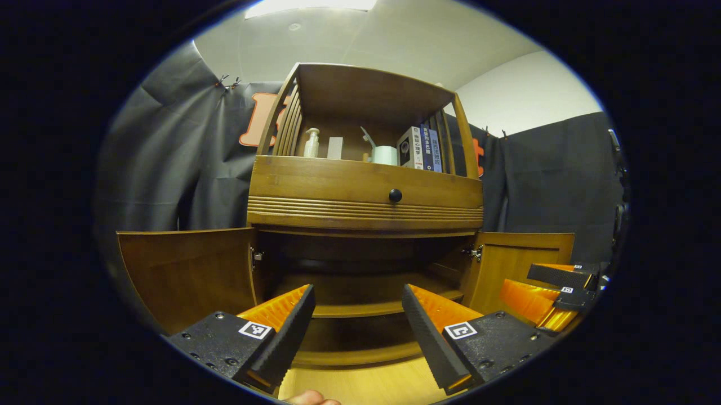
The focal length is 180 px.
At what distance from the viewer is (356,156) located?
0.710m

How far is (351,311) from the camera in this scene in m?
0.335

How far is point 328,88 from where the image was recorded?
0.519 m

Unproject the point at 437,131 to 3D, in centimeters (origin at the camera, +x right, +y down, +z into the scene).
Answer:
(29.6, -31.9, 59.7)

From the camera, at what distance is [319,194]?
30.8cm

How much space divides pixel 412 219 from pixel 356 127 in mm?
570

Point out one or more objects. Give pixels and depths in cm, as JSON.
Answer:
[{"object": "shoe cabinet", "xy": [366, 194], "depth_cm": 32.7}]

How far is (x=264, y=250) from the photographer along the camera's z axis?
0.374 meters

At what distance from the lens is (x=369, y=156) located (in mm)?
708

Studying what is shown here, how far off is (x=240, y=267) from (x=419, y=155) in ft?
2.006

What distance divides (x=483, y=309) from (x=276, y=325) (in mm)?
469

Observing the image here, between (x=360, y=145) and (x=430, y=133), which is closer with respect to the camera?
(x=430, y=133)

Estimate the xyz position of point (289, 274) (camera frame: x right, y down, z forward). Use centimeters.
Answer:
(-24.2, 27.2, 53.6)

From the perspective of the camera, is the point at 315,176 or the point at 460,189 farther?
the point at 460,189

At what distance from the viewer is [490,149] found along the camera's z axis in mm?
893

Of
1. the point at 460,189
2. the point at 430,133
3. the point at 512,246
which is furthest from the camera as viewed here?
the point at 430,133

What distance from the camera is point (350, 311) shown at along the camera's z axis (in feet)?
1.086

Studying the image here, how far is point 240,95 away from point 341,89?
1.866ft
